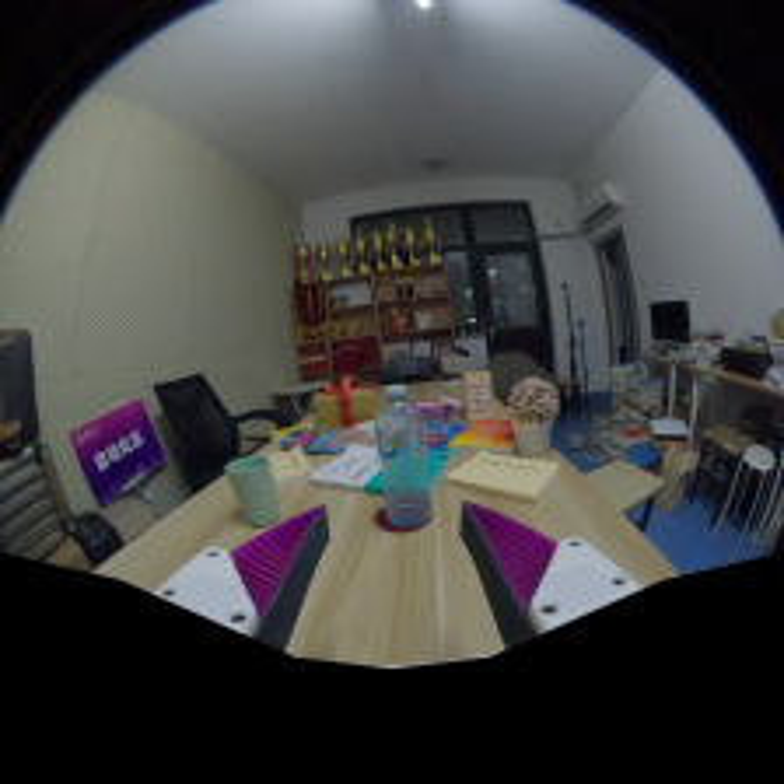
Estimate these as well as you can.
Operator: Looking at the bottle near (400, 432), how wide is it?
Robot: 58 mm
